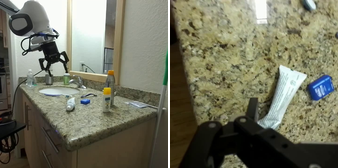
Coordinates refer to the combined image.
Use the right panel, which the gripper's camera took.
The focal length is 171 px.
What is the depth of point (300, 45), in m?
0.326
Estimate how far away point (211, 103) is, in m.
0.296
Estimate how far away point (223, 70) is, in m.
0.287
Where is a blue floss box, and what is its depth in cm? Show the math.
Position in the image: (321, 87)
Edge pixels: (309, 94), (331, 81)
Size in the image = sqrt((331 - 309)^2 + (94 - 81)^2) = 26 px
Real size: about 5.6 cm
Depth = focal length * real size / size in the image = 171 * 5.6 / 26 = 36.8 cm
